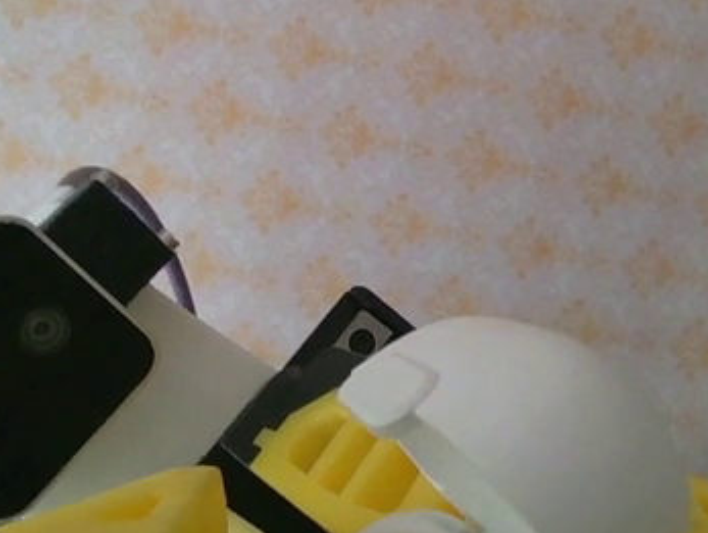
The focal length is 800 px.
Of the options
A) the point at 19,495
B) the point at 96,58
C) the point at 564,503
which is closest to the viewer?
the point at 564,503

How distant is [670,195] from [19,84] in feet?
2.019

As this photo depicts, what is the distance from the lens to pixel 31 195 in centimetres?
74.3

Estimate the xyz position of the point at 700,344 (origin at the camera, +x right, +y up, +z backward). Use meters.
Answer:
(0.341, -0.076, -0.763)

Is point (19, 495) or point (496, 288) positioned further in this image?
point (496, 288)

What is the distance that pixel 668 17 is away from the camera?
0.732 metres

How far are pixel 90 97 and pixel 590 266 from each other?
49.1 cm

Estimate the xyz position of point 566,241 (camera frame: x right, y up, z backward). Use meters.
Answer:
(0.204, 0.024, -0.752)

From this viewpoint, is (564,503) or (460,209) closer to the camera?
(564,503)

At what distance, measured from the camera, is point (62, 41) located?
2.394ft

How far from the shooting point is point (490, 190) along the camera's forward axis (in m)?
0.747

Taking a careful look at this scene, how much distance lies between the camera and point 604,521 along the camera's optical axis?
0.066 metres

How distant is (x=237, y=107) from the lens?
73.6 centimetres

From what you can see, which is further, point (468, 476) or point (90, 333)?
point (90, 333)

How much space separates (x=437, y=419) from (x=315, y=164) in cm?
68.1

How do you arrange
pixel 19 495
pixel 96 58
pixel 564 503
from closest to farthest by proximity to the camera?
pixel 564 503 < pixel 19 495 < pixel 96 58

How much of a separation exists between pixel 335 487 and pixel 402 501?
1.4 centimetres

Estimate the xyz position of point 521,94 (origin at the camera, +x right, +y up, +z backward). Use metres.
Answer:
(0.159, 0.163, -0.738)

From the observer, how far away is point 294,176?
74.3 centimetres

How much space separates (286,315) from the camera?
75.5 cm

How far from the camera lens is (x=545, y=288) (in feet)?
2.480

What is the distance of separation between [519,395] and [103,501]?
0.045m

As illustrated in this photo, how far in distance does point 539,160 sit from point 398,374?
2.289ft
